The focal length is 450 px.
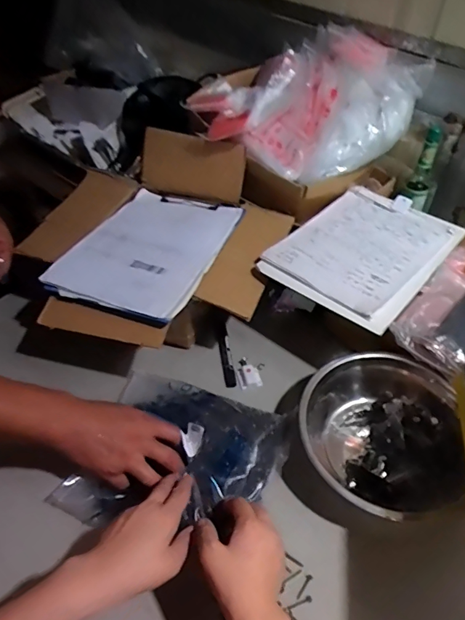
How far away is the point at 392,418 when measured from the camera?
0.66 metres

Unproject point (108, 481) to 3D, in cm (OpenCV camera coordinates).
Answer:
(-15.9, 22.1, 57.7)

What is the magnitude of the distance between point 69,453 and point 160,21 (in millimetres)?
1035

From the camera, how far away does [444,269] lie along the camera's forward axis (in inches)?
28.73

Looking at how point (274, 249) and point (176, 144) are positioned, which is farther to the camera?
point (176, 144)

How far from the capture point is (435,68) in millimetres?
776

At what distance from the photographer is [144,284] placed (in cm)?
69.2

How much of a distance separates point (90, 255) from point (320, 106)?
47.0 cm

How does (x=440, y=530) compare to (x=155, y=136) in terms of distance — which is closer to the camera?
(x=440, y=530)

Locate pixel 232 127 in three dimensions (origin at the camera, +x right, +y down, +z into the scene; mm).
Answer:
(1, -317, 813)

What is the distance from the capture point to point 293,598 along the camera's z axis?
52.5 centimetres

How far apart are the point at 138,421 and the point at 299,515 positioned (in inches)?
9.67

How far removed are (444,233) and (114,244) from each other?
561mm

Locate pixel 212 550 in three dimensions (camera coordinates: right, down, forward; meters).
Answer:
(-0.020, 0.238, 0.438)

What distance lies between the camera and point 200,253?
2.426ft

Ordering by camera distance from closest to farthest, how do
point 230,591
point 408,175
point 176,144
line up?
point 230,591 < point 176,144 < point 408,175

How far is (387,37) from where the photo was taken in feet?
2.67

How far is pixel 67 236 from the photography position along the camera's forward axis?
82.6 cm

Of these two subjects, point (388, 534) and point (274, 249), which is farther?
point (274, 249)

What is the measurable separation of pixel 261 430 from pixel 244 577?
0.23 metres

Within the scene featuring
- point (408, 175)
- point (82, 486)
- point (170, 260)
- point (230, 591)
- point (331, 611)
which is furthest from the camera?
point (408, 175)

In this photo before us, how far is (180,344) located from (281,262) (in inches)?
8.41

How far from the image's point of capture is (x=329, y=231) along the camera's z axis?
0.79m
